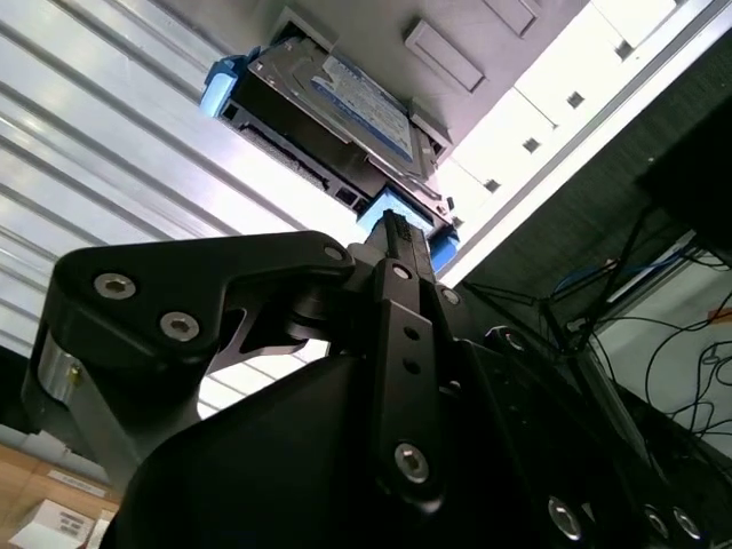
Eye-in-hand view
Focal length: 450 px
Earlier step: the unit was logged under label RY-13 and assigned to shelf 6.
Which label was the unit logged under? It was logged under label RY-13.
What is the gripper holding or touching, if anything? It seems to be touching the drive's blue-ended holder.
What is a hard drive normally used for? It is used to store computer data.
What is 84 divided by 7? 12
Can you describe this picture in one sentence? A black robot gripper reaches toward a hard drive in a blue-ended holder, with a ridged metallic surface on one side and loose black cables on the other.
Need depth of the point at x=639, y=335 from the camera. About 49.9 inches
